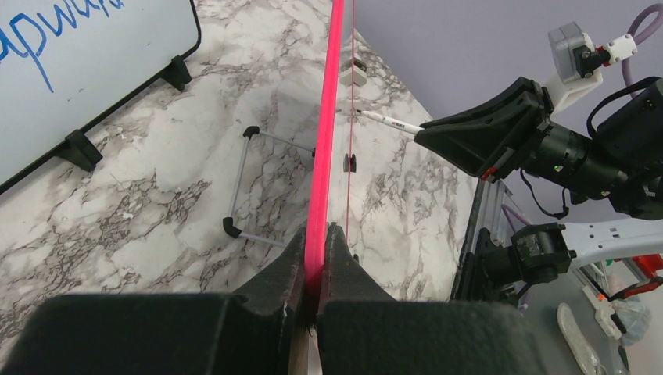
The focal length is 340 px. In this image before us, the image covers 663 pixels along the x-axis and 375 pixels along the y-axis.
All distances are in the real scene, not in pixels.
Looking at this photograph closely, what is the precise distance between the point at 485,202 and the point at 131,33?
2.323 ft

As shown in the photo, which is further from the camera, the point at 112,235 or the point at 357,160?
the point at 357,160

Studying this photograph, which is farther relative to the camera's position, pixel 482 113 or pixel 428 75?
pixel 428 75

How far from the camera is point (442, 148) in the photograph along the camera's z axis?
0.38 m

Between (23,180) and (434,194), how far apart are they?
585mm

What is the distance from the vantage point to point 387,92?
0.72 meters

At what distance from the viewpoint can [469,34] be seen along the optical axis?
2.302 ft

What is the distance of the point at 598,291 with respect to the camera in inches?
35.41

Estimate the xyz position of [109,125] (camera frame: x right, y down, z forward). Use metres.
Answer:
(-0.227, -0.066, 0.337)

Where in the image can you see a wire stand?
(241, 172)

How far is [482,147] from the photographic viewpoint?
1.179 ft

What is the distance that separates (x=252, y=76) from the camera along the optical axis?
493 millimetres

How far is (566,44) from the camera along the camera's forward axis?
11.44 inches

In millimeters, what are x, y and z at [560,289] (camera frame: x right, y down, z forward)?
(533, 232, 792)

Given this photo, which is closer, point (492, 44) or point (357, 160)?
point (357, 160)

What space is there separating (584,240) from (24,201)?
683 mm

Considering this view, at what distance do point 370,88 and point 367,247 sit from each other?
0.35 m

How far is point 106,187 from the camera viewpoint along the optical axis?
0.31 meters
